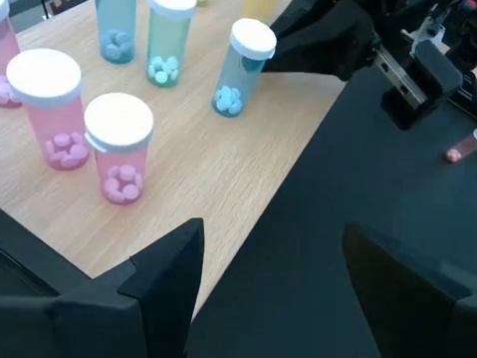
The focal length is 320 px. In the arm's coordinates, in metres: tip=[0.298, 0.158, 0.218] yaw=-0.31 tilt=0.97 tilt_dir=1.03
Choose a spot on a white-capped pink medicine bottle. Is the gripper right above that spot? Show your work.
White-capped pink medicine bottle: pixel (44, 72)
Going straight down, the gripper lands at: (180, 332)
Error right in the picture ~ -0.092 m
Error up in the picture ~ 0.065 m
Picture right, in the arm's axes = (cos(yaw), sin(yaw)) = (cos(-0.31), sin(-0.31)) = (0.952, -0.305)
Picture up, in the arm's axes = (-sin(yaw), cos(yaw)) = (0.305, 0.952)
Move = error right * picture right + error up * picture up = -0.092 * (0.952, -0.305) + 0.065 * (0.305, 0.952) = (-0.068, 0.090) m
Goal = tip + move = (0.298, 0.158) + (-0.068, 0.090) = (0.230, 0.248) m
Length of the move = sqrt((-0.068)**2 + 0.090**2) = 0.113 m
Lined up (within 0.02 m)? 0.113 >= 0.02, so no
